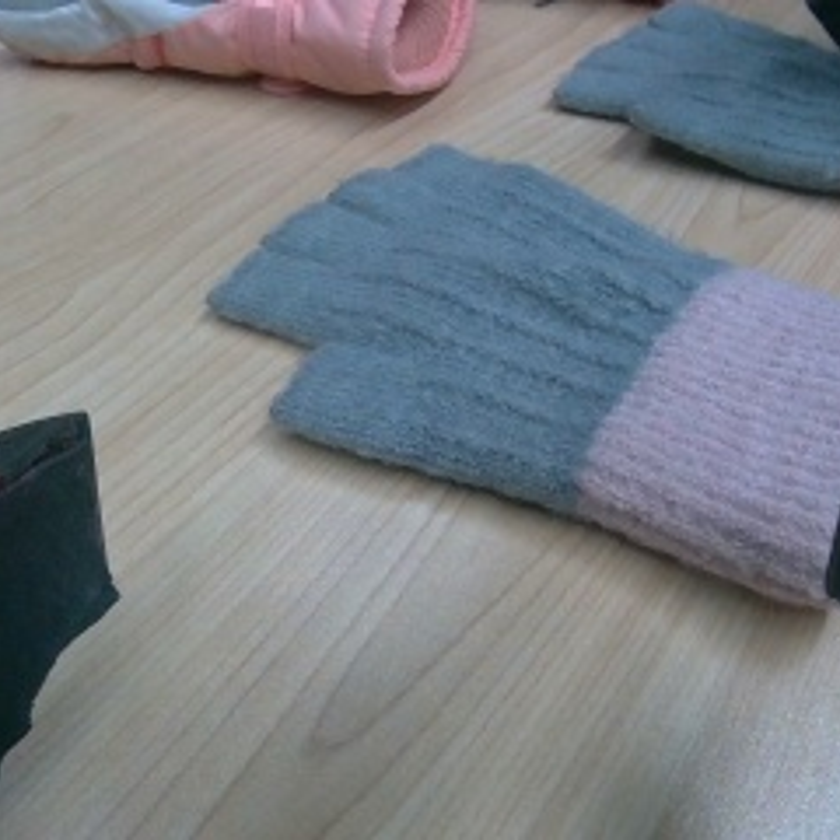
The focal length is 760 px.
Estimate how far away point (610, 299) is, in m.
0.17
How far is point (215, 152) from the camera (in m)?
0.26
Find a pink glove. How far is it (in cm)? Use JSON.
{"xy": [341, 43], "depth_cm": 25.1}
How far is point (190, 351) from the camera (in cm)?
18.5
